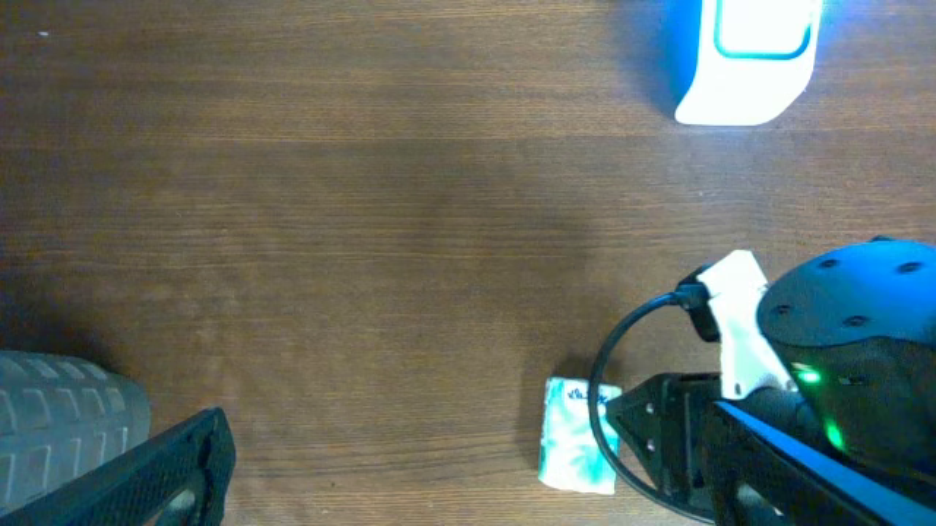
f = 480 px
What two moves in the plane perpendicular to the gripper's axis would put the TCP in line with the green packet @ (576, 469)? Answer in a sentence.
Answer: To line the gripper up with the green packet @ (576, 469) in its own frame, it should move 7.7 centimetres to the right and 20.8 centimetres down.
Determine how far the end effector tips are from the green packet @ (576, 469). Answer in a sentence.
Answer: The separation between the fingertips and the green packet @ (576, 469) measures 27.8 centimetres.
